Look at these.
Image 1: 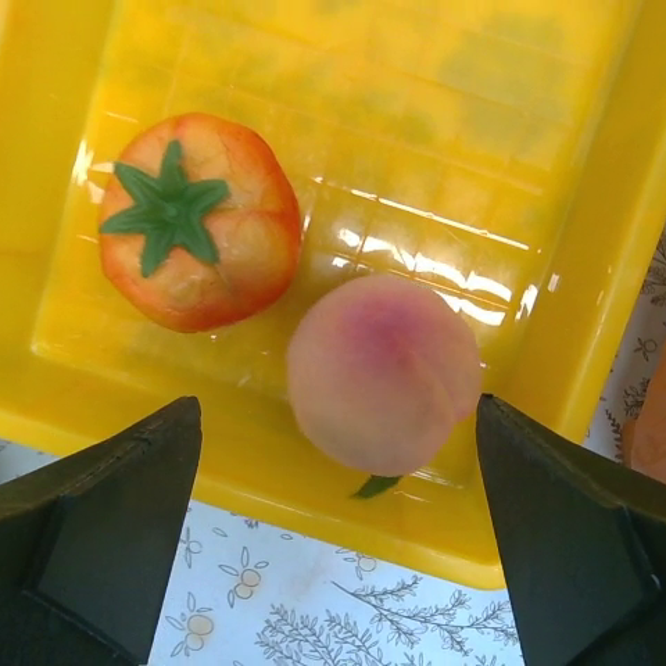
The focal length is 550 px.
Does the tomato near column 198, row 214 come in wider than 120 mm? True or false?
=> false
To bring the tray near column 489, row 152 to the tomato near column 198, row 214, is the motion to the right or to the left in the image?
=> left
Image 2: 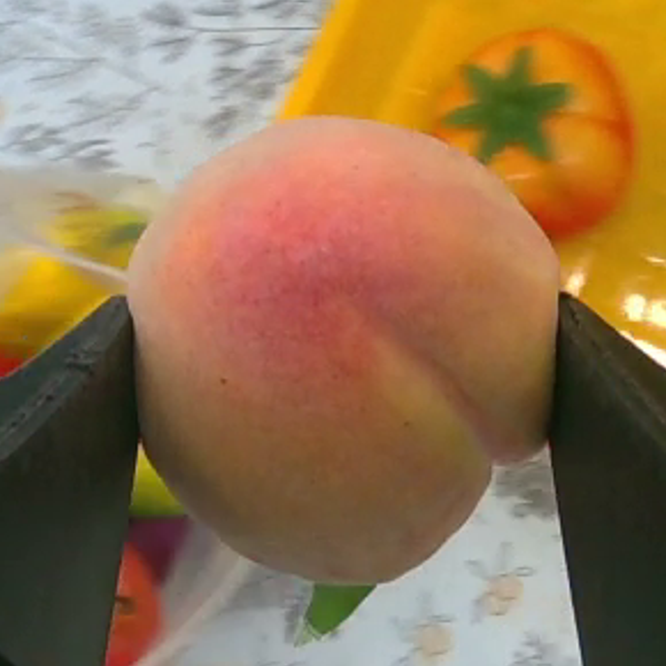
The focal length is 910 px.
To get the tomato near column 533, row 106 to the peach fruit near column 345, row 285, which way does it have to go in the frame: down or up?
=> down
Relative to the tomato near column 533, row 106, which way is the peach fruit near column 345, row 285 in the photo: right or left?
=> left
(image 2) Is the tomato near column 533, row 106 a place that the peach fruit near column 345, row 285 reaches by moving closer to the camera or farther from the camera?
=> farther
